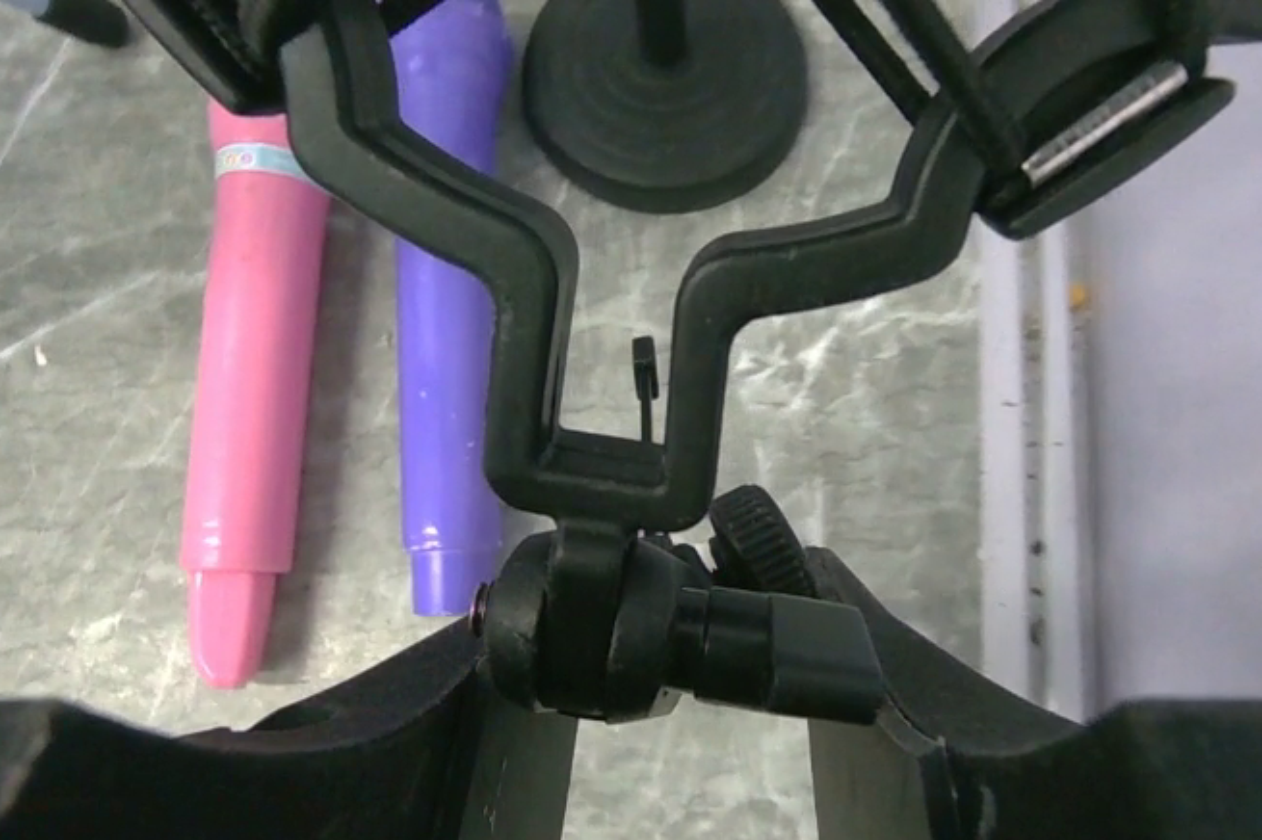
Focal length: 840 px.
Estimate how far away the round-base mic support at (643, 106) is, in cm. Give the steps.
True span: about 10.4 cm
Edge pixels: (525, 106), (804, 106)
Span in the image = 804 - 525 = 279 px
Distance from the camera = focal length * true span / span in the image = 840 * 10.4 / 279 = 31.3 cm
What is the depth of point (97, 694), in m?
0.275
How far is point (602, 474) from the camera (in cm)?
9.0
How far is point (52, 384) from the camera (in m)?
0.298
